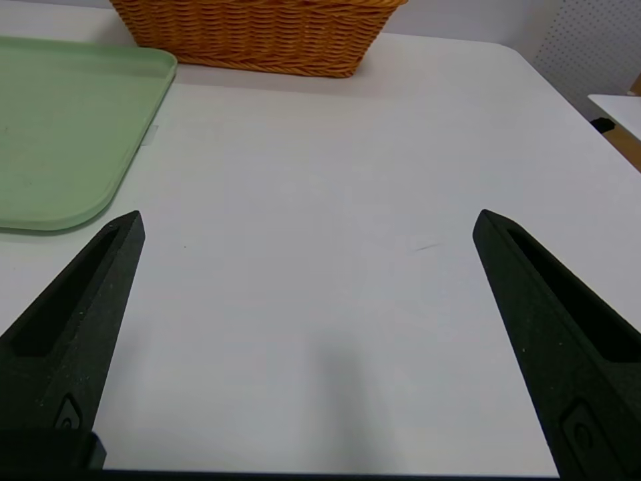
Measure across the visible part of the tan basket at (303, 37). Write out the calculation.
True span ≈ 23.5 cm
Opposite edges: (134, 38), (374, 38)
Span in pixels = 374 - 134 = 240 px
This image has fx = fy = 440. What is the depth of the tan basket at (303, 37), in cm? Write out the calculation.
Distance from the camera = focal length × true span / span in pixels = 440 × 23.5 / 240 = 43.1 cm
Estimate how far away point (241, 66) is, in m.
0.441
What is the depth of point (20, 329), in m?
0.082
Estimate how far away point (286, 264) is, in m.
0.242
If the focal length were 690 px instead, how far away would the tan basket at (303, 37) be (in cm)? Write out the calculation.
Distance from the camera = focal length × true span / span in pixels = 690 × 23.5 / 240 = 67.6 cm
